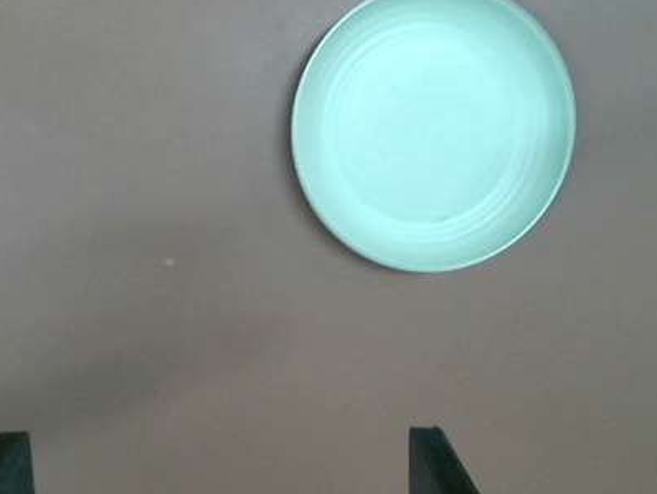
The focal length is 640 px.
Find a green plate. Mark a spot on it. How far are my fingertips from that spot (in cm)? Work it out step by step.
Where the fingertips would meet: at (221, 440), depth ~ 16.4 cm
Green plate: at (433, 113), depth ~ 51.6 cm
Ahead = object depth - fingertip depth = 51.6 - 16.4 = 35.2 cm
Right of the fingertips ~ 14.8 cm
Down from the fingertips ~ -13.6 cm
Straight-line distance = sqrt(ahead**2 + right**2 + down**2) = sqrt(35.2**2 + 14.8**2 + (-13.6)**2) = 40.5 cm
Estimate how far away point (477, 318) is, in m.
0.540
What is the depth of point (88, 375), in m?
0.528
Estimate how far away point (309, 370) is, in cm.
53.7
